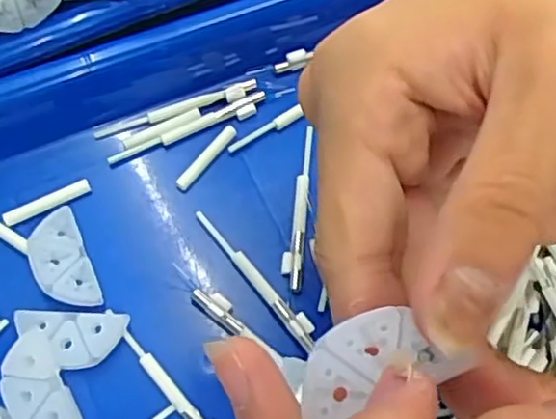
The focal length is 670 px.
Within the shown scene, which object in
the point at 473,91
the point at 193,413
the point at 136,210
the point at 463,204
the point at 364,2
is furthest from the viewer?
the point at 364,2

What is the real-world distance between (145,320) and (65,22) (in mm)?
116

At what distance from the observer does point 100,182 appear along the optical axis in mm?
268

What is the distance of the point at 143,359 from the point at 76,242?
0.050 metres

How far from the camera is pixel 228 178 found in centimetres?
27.5

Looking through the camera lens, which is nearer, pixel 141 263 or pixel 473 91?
pixel 473 91

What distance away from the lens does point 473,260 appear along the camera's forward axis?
0.130 m

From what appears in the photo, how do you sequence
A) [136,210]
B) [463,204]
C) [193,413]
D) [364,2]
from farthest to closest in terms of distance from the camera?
[364,2], [136,210], [193,413], [463,204]

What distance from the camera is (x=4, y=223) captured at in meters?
0.257

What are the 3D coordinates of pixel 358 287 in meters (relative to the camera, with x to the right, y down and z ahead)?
(0.019, 0.018, 0.153)

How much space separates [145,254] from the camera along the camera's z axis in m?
0.260

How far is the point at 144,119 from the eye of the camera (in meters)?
0.277

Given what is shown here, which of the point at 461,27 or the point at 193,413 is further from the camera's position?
the point at 193,413

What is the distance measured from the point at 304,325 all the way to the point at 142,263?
2.63 inches

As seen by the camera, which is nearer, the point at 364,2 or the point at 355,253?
the point at 355,253

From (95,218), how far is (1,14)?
0.265 ft

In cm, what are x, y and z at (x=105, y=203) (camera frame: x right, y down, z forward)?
(-6.8, -0.2, 26.6)

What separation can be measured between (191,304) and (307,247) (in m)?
0.050

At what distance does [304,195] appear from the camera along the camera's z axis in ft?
0.884

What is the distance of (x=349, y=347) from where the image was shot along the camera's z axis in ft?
0.472

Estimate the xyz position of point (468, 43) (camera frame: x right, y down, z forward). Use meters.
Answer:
(0.043, -0.037, 0.149)

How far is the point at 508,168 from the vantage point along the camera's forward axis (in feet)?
0.432

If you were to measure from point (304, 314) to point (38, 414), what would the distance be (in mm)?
98
